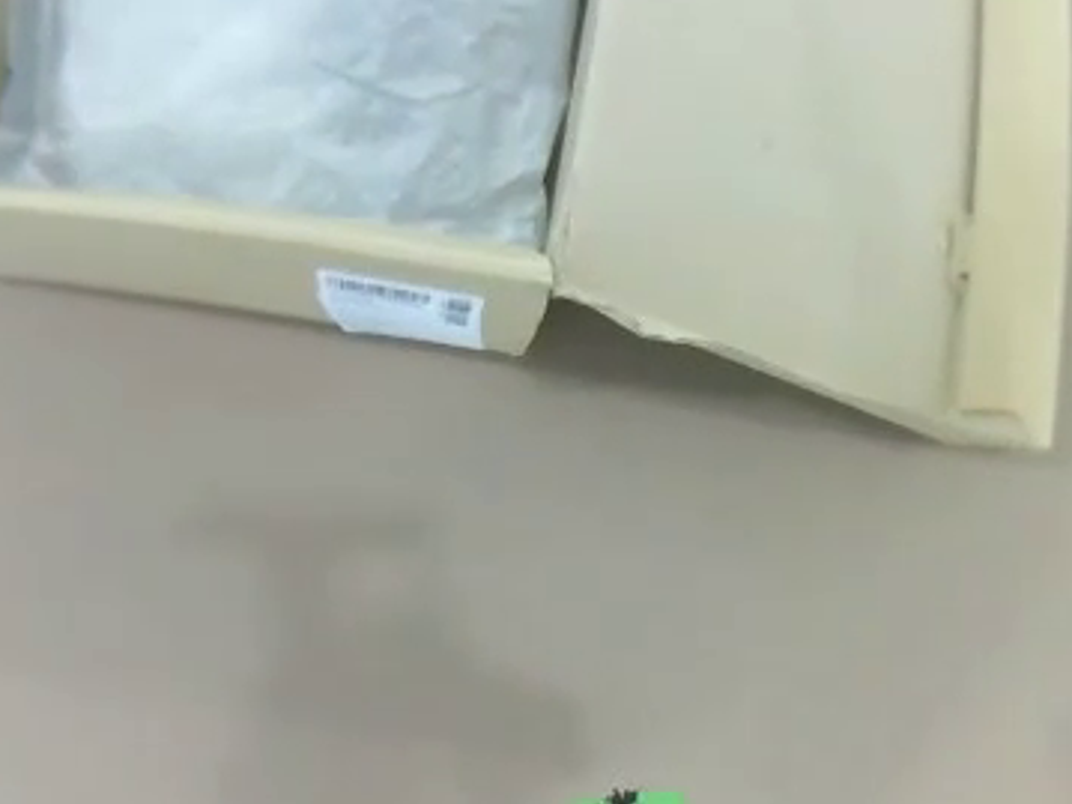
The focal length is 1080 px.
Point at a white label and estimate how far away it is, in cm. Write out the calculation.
Position in the image: (407, 306)
Edge pixels: (319, 297), (481, 324)
Span in the image = sqrt((481 - 319)**2 + (324 - 297)**2) = 164 px
Actual span ~ 5.3 cm
Distance = focal length * actual span / span in the image = 1080 * 5.3 / 164 = 34.9 cm
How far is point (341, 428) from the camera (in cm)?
39.0
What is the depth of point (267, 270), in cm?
30.7
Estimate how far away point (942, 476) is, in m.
0.423
